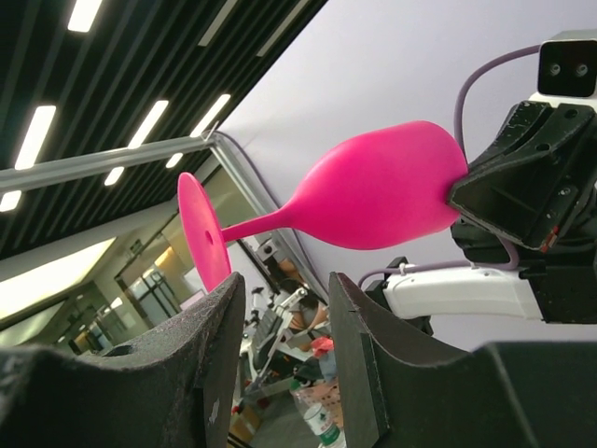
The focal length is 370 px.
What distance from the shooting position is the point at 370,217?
217mm

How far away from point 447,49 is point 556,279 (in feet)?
1.710

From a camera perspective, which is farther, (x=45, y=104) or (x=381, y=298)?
(x=45, y=104)

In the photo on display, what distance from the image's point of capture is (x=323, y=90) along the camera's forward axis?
0.823m

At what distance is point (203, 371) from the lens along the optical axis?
0.250 feet

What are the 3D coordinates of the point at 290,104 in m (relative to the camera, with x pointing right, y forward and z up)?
(-0.019, 0.878, 0.295)

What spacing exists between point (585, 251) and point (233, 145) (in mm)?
863

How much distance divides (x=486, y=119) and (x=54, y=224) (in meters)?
4.195

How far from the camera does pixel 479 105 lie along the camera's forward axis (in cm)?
68.0

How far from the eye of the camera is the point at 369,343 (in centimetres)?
7.7

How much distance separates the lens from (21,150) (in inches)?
96.30

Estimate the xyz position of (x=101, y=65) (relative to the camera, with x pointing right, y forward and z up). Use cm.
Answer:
(-125.1, 229.3, 102.2)

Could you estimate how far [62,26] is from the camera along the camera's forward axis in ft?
6.274

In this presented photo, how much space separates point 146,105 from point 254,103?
7.774 feet

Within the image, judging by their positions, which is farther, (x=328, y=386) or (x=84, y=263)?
(x=84, y=263)

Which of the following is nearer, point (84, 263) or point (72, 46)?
point (72, 46)

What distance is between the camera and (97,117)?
2645 mm
